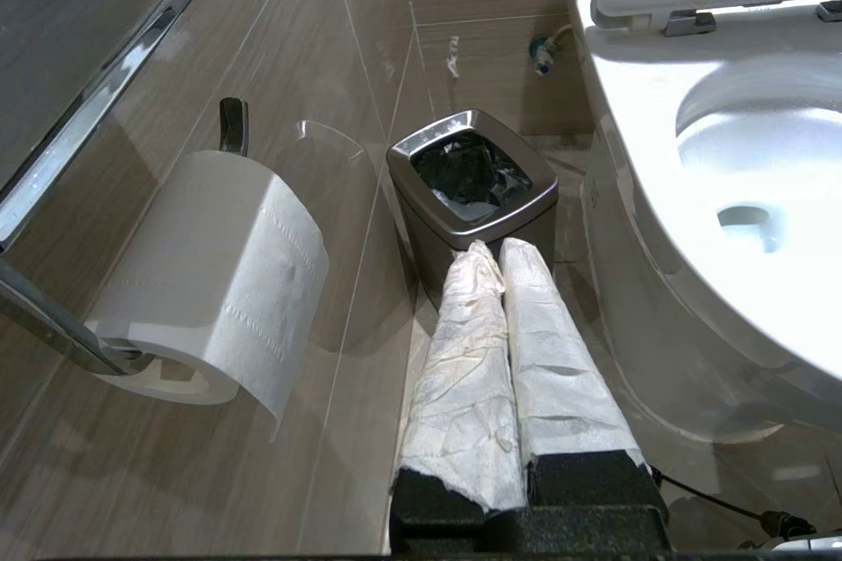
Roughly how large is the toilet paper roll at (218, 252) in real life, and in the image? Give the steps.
True span ≈ 12.1 cm
Endpoints: (176, 401), (245, 158)
Apparent span = √((245 − 176)² + (401 − 158)²) = 253 px
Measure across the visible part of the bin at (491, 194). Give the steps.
True span ≈ 22.3 cm
Endpoints: (405, 225), (554, 173)
Apparent span = √((554 − 405)² + (225 − 173)²) = 158 px
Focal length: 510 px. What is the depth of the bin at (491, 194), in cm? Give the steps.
Distance from the camera = focal length × true span ÷ apparent span = 510 × 22.3 ÷ 158 = 72.0 cm
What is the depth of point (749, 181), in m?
0.668
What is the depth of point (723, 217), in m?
0.690
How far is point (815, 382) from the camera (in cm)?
38.3
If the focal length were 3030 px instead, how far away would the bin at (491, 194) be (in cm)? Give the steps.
Distance from the camera = focal length × true span ÷ apparent span = 3030 × 22.3 ÷ 158 = 427.7 cm
